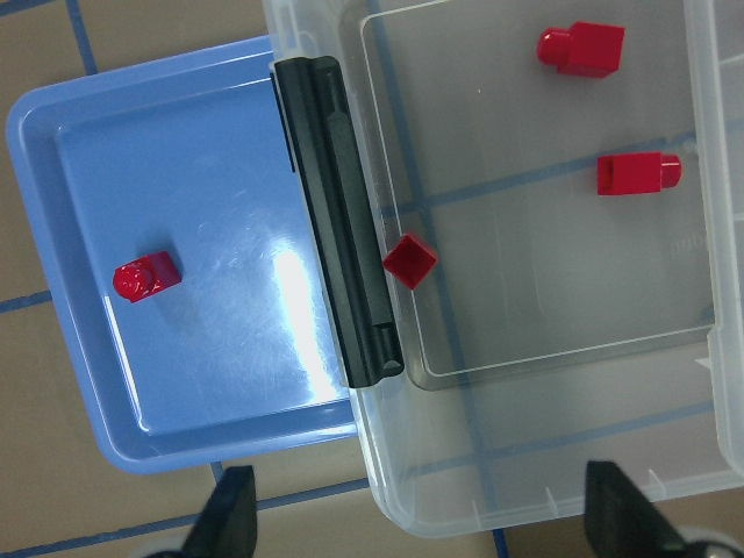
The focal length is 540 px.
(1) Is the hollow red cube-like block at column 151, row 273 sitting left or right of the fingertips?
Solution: Left
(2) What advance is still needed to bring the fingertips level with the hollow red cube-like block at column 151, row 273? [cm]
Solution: Approx. 27.6 cm
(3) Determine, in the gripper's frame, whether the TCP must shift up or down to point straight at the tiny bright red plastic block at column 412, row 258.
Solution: Up
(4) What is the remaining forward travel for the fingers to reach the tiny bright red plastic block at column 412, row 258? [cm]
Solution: Approx. 25.0 cm
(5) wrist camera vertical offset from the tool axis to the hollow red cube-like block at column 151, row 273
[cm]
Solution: Up: 3.2 cm
